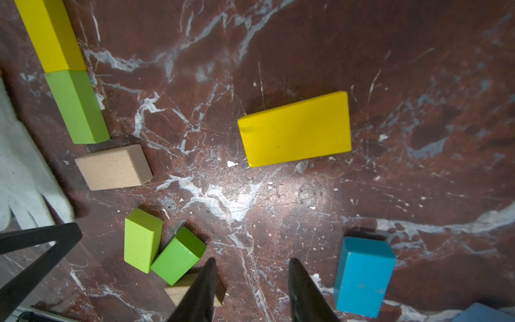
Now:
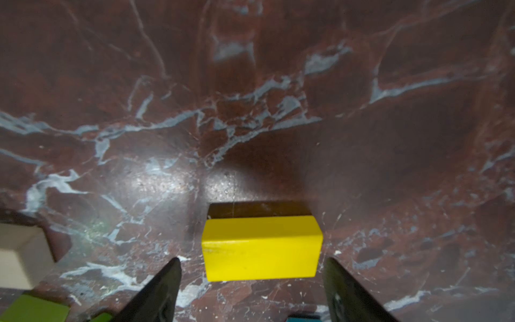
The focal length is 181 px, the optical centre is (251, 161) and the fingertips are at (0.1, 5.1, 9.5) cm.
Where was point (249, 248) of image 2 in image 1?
[277, 120]
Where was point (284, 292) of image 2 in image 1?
[332, 199]
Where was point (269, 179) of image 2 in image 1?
[288, 61]
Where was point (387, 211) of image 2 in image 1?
[434, 65]
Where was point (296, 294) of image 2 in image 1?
[347, 202]
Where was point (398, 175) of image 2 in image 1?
[434, 12]
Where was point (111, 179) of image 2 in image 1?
[177, 94]
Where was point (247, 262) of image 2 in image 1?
[279, 139]
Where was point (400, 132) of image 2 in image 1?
out of view
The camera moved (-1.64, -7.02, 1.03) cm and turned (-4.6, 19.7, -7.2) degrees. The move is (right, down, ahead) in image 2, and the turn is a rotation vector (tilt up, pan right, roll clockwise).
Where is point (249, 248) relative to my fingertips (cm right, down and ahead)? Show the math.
In image 1: (277, 120)
Lens distortion: small
Corrected for the turn = (277, 120) rotated by (4.6, -19.7, 7.2) degrees = (220, 104)
Parallax in y = 104 - 248 = -144 px
Pixels from centre = 104 - 161 = -57 px
Depth = (focal length * move down - pixels from centre * move ahead) / parallax = (181 * (-7.02) - (-57) * 1.03) / (-144) = (-1270.62 - (-58.71)) / (-144) = -1211.91 / (-144) = 8.4 cm
Right of the camera ≈ -0.1 cm
Down from the camera ≈ 3.7 cm
Offset = (right, down, depth) - fingertips = (-0.1, 3.7, 8.4) - (0.1, 5.1, 9.5) = (-0.2, -1.4, -1.1) cm
Is that point where the fingertips would close? maybe
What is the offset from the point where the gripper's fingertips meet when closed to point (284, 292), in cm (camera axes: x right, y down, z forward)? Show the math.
In image 1: (332, 199)
Lens distortion: small
Corrected for the turn = (332, 199) rotated by (4.6, -19.7, 7.2) degrees = (261, 187)
Parallax in y = 187 - 292 = -105 px
Pixels from centre = 187 - 161 = 26 px
Depth = (focal length * move down - pixels from centre * move ahead) / parallax = (181 * (-7.02) - 26 * 1.03) / (-105) = (-1270.62 - 26.78) / (-105) = -1297.4 / (-105) = 12.4 cm
Right of the camera ≈ 2.2 cm
Down from the camera ≈ 8.4 cm
Offset = (right, down, depth) - fingertips = (2.2, 8.4, 12.4) - (0.1, 5.1, 9.5) = (2.1, 3.3, 2.9) cm
Is that point where the fingertips would close? no
